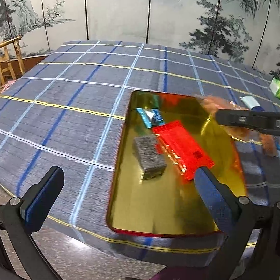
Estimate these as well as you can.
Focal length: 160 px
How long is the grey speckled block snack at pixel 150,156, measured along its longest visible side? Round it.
7 centimetres
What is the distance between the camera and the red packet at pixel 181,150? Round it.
24 centimetres
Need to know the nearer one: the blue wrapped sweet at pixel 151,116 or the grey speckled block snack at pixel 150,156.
the grey speckled block snack
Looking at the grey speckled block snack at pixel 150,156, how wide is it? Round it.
4 centimetres
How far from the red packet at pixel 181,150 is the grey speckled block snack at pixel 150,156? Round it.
6 centimetres
